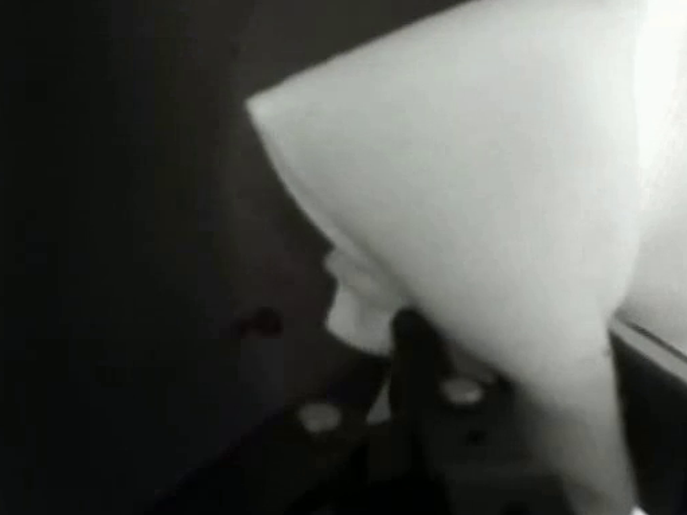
Give me the direct distance from the white towel at <487, 123> to the point at <24, 164>. (Unit: centimetres) -> 7.0 centimeters
Give me the direct distance from the point at <684, 491> to the point at <77, 226>. (Unit: centimetres) -> 10.1 centimeters
Give me the direct distance from the point at <502, 36> to the point at <620, 132>. (Unit: centimetres) -> 2.3 centimeters
Give me the direct distance from the point at <112, 202> to the point at <63, 137>. (Unit: centimetres) -> 1.6 centimeters
Depth to the point at <77, 226>, please. (Unit: centimetres) -> 16.1 centimeters
